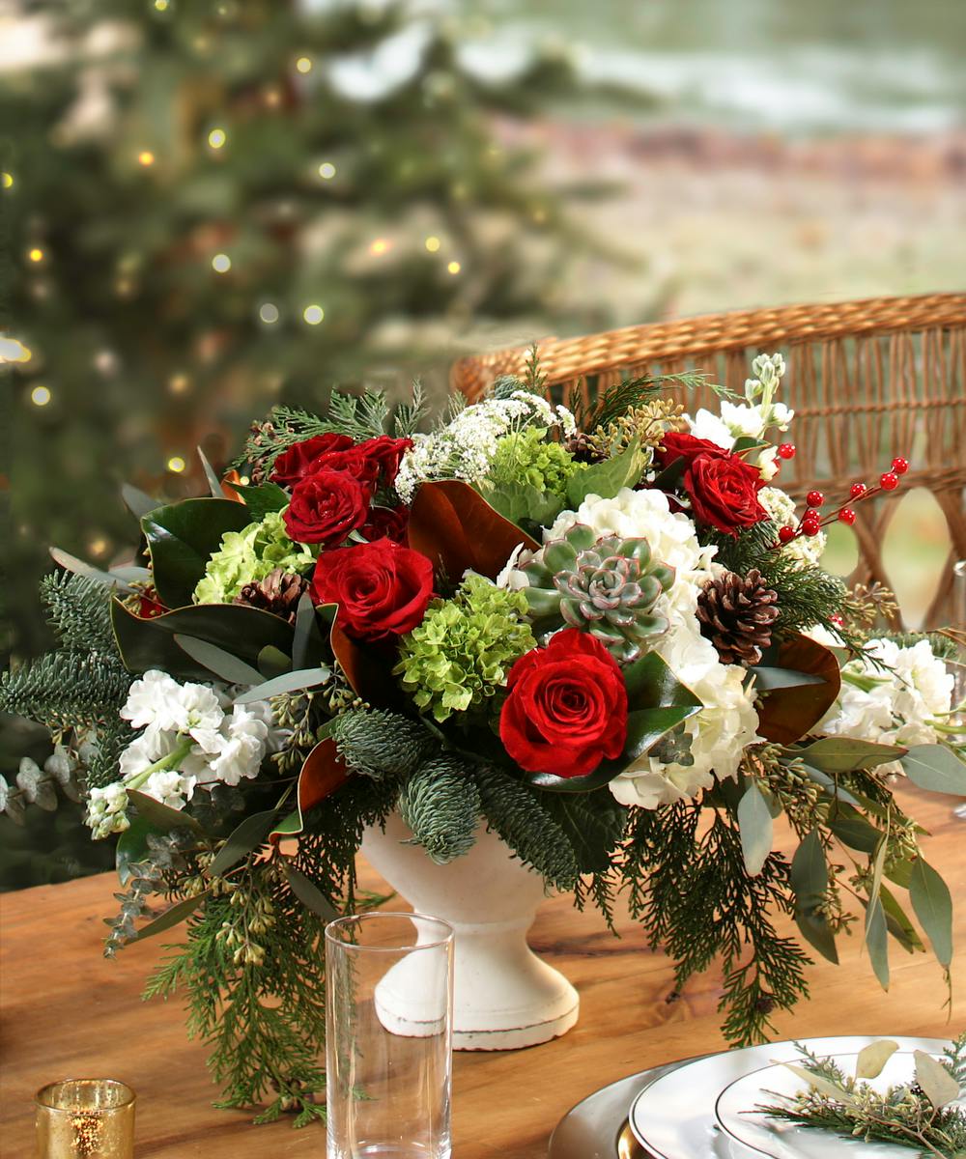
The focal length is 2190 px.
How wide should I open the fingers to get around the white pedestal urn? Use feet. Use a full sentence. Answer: The real-world width of the white pedestal urn is close to 0.6 feet.
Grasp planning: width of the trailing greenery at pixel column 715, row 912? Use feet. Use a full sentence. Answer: The trailing greenery at pixel column 715, row 912 has a width of 0.4 feet.
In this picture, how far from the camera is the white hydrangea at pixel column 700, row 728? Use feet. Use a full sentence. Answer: The white hydrangea at pixel column 700, row 728 sits 4.5 feet from the camera.
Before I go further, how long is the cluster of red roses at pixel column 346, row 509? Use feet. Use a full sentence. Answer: Taking its longest dimension, the cluster of red roses at pixel column 346, row 509 measures about 0.5 feet.
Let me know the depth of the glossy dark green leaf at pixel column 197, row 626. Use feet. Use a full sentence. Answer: The range from the camera to the glossy dark green leaf at pixel column 197, row 626 is 4.7 feet.
